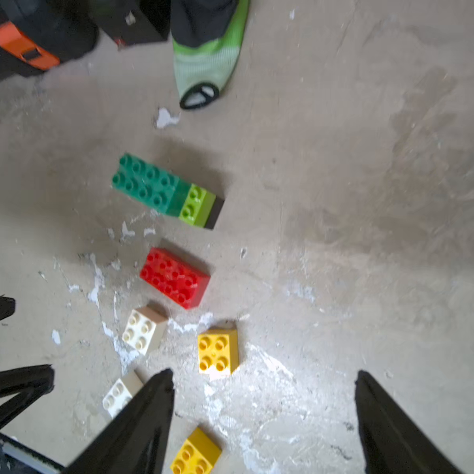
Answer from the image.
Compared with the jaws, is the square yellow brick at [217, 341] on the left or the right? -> left
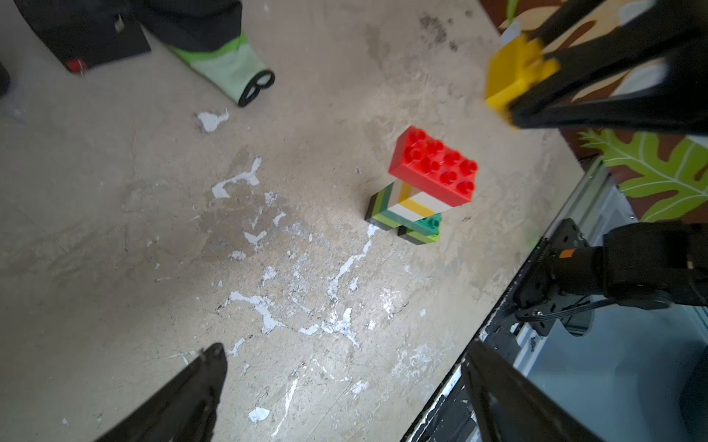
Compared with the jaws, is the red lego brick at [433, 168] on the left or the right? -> right
